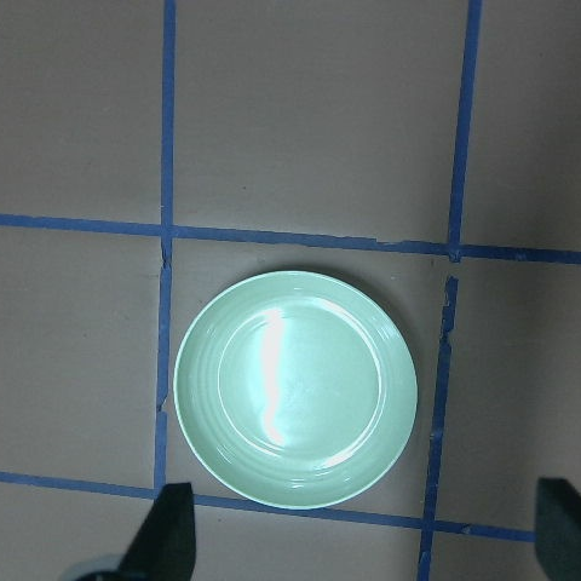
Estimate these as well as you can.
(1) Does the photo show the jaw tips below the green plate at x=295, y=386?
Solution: Yes.
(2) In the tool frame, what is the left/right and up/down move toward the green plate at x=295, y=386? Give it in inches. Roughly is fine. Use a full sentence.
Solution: It's 1 inch to the left and 2 inches down in the gripper's frame.
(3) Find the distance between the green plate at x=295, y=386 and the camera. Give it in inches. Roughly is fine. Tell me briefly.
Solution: 19 inches.
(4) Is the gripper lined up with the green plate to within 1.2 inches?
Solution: no
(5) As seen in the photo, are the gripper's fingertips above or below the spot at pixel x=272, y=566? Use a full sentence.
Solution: In the photo, the gripper's fingertips are above the spot at pixel x=272, y=566.
